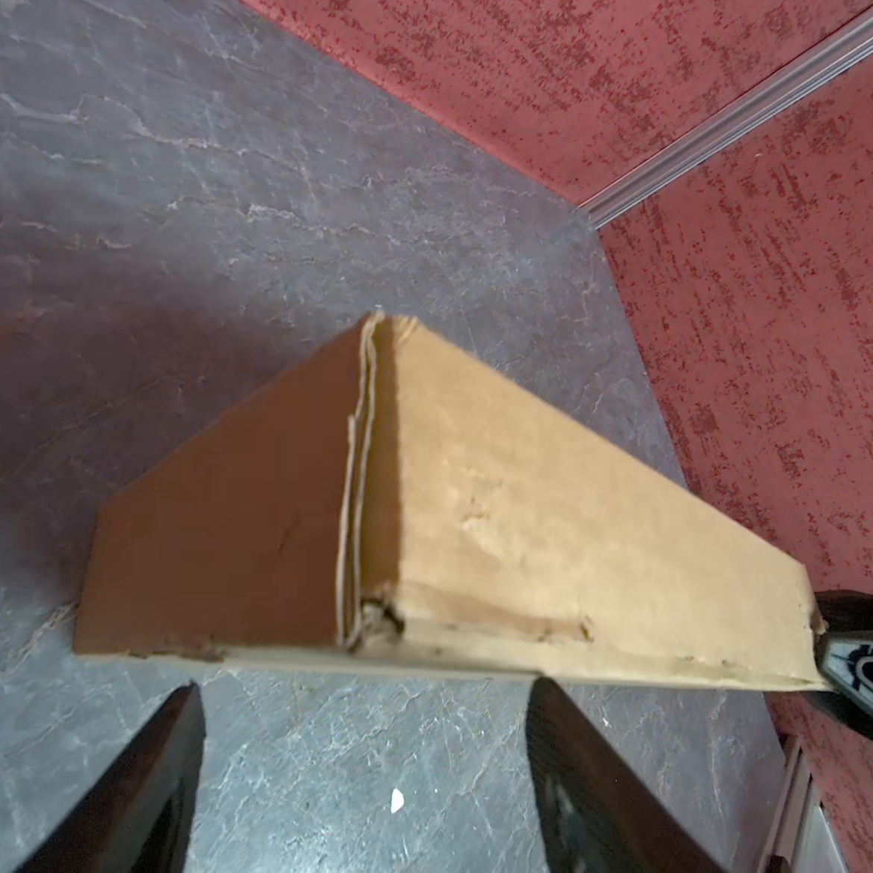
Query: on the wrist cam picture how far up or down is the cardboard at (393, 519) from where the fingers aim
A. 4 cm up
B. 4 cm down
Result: A. 4 cm up
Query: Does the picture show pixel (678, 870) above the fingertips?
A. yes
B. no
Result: B. no
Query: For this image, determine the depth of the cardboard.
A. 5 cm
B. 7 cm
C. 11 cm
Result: B. 7 cm
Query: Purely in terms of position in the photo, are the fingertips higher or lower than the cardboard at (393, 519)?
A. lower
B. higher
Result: A. lower
